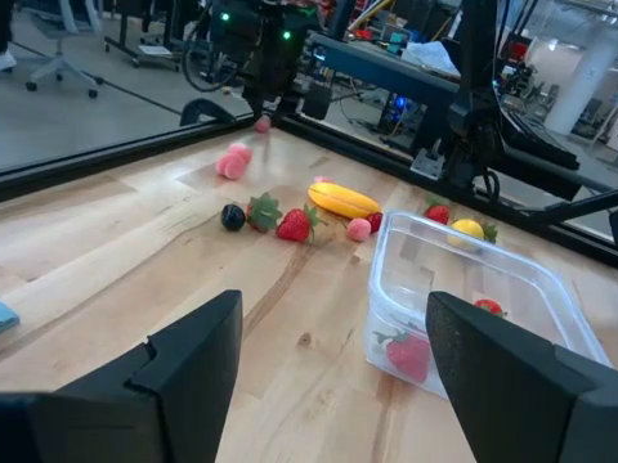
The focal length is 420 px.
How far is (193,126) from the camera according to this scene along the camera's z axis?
649mm

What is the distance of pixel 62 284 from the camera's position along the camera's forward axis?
0.300 m

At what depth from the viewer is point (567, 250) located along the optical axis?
28.39 inches

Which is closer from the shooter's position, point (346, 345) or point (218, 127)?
point (346, 345)

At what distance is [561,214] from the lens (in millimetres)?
722

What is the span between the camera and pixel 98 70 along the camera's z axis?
3.244 m

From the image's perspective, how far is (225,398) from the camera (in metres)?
0.089

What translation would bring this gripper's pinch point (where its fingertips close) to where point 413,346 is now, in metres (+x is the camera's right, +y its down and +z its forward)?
(0.065, 0.059, 0.179)

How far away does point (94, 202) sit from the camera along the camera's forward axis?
1.338 ft

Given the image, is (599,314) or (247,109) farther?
(247,109)

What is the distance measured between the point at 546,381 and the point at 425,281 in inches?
15.55

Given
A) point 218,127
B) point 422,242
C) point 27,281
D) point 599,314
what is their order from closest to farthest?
point 27,281, point 422,242, point 599,314, point 218,127

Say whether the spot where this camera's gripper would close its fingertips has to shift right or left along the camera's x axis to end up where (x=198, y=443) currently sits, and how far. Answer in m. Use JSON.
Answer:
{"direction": "left", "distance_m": 0.027}

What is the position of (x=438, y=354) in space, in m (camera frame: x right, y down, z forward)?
(0.031, 0.029, 0.099)

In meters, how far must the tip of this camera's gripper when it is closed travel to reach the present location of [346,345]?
0.241

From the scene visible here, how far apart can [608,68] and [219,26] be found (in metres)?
4.478

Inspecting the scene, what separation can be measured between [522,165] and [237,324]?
1113 mm

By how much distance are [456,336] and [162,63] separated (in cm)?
407.7

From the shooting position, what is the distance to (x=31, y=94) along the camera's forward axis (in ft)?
8.179

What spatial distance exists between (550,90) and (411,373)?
174.21 inches

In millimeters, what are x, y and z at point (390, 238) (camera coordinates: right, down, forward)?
(80, 7, 412)

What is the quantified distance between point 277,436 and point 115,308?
0.148m

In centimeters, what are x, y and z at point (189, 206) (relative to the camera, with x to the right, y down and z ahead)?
(-13.2, -2.8, 45.9)

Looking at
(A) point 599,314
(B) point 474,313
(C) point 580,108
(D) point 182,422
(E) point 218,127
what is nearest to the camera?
(D) point 182,422

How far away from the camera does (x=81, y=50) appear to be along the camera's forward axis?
11.673 feet

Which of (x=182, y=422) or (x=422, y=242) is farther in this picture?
(x=422, y=242)

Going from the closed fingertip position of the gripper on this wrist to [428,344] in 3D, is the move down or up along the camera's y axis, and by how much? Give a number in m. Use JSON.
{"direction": "down", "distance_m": 0.055}
